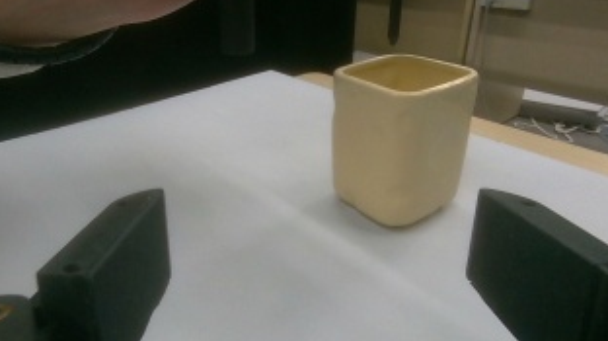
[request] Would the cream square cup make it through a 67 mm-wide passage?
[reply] No.
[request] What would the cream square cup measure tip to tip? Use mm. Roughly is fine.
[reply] 139 mm.
